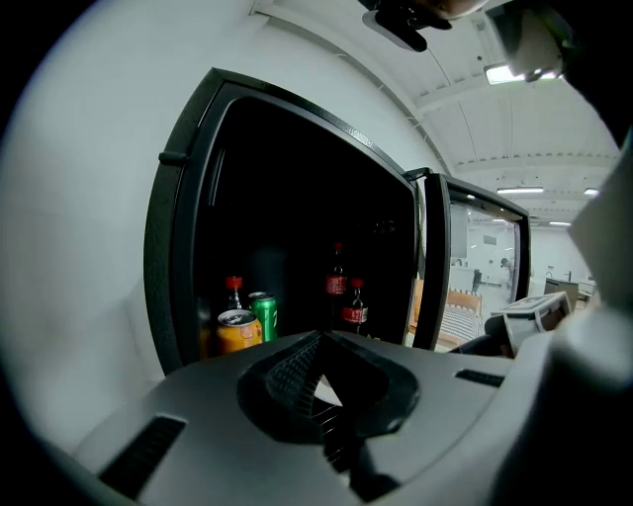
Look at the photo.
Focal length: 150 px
How far back from the lens is the surface at <369, 120>?
100.3 centimeters
Distance of the surface at <352, 309> from camera < 40 centimeters? True or false?
true
Which is the closer of the two, the surface at <227, 315> or the surface at <451, 208>?
the surface at <227, 315>
Is it the case that the surface at <419, 158> lies farther from the camera than the surface at <343, 136>? True or false?
true
Quick one: depth of the surface at <275, 346>?
8.3 centimeters
Estimate the true distance between the surface at <343, 136> and the surface at <275, 346>.
22.1 centimeters
dist the surface at <419, 158> to the surface at <352, 309>?
229.2 centimeters
The surface at <227, 315> to the surface at <369, 120>, how far?
160.4 centimeters
